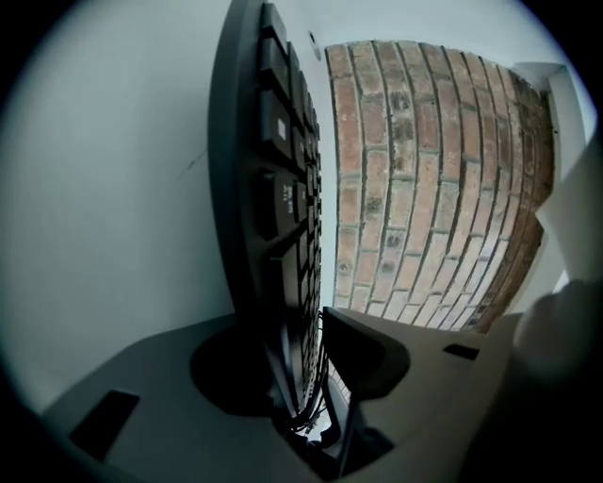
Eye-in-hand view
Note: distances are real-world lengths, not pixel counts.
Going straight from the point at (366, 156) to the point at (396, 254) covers 0.282 metres.
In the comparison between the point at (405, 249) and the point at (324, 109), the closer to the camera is the point at (324, 109).
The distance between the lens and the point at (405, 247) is 0.359 metres.
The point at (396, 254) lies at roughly 0.376 metres from the camera.
